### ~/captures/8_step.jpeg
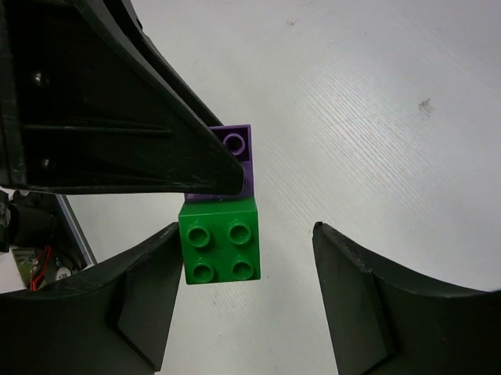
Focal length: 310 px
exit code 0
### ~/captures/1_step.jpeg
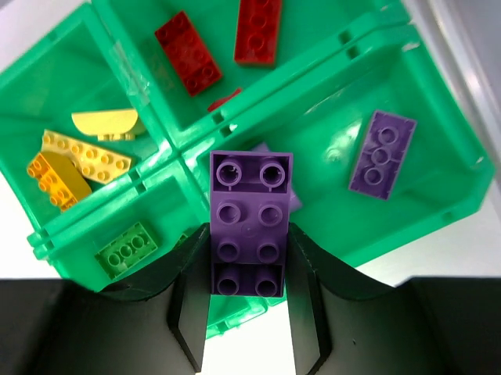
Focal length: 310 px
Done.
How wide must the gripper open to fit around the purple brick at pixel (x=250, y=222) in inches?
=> 1.2
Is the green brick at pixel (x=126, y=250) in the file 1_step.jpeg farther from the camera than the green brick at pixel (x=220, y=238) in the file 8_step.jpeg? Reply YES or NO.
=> YES.
